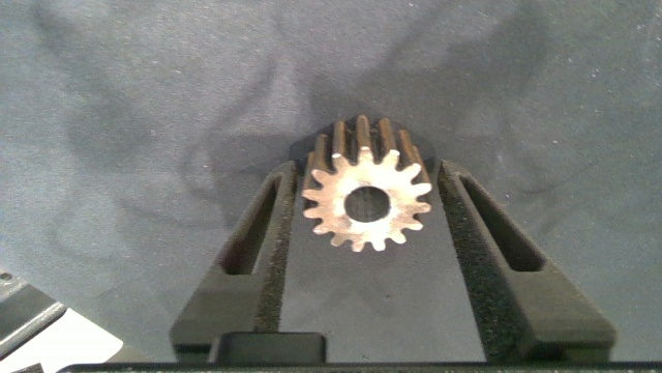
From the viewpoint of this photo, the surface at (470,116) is 11.9 centimeters away.
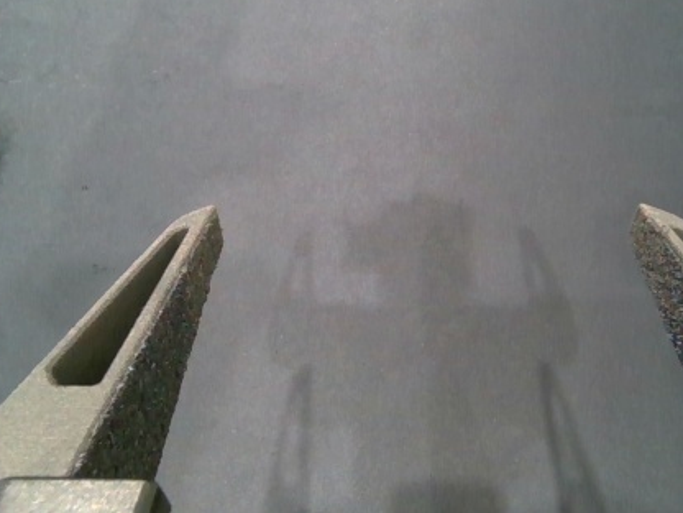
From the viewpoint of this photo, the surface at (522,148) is 26.1 centimeters away.
